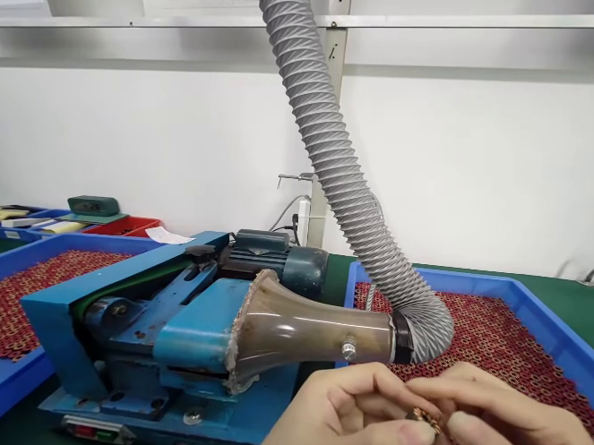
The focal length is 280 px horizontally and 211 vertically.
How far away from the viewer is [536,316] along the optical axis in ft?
1.663

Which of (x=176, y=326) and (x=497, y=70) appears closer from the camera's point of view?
(x=176, y=326)

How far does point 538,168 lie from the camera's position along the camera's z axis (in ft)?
2.146

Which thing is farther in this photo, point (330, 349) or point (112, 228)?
point (112, 228)

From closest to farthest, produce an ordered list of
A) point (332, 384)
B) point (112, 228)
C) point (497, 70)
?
point (332, 384) → point (497, 70) → point (112, 228)

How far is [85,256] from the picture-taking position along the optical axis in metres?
0.801

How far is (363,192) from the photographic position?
1.269 ft

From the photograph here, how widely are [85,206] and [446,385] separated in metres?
1.195

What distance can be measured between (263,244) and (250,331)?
253 mm

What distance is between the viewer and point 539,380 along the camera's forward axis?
40.8cm

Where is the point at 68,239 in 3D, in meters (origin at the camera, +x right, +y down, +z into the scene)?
(-0.640, 0.064, 0.836)

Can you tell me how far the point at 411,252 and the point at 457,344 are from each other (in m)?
0.369

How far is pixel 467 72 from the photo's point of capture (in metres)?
0.596

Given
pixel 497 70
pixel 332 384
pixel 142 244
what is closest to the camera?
pixel 332 384

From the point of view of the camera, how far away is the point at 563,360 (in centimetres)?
43.2

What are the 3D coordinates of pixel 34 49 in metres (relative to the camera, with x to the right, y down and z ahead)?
(-0.680, -0.595, 0.768)

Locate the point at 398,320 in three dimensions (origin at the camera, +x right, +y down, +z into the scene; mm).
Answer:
(121, 153, 326)

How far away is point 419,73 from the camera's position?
0.615 m

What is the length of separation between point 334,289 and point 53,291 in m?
0.491

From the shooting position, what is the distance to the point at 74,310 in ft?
0.921

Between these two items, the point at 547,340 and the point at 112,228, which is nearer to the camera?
the point at 547,340

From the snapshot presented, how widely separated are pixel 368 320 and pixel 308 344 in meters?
0.077

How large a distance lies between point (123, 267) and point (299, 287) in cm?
26.6
